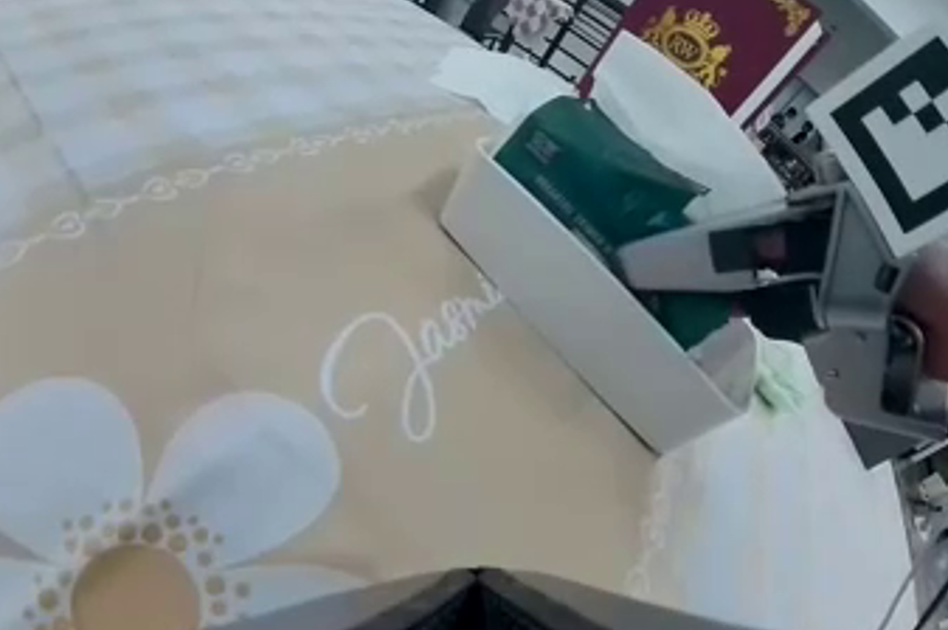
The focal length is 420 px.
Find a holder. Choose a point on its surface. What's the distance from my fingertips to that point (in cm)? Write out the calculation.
Where the fingertips would meet: pixel (507, 563), depth ~ 11.0 cm
Holder: pixel (594, 322), depth ~ 23.0 cm
Ahead = object depth - fingertip depth = 23.0 - 11.0 = 12.0 cm
Right of the fingertips ~ 5.7 cm
Down from the fingertips ~ -7.9 cm
Straight-line distance = sqrt(ahead**2 + right**2 + down**2) = sqrt(12.0**2 + 5.7**2 + (-7.9)**2) = 15.5 cm
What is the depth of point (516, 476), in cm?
19.3
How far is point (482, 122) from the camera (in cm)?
40.5
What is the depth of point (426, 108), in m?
0.364
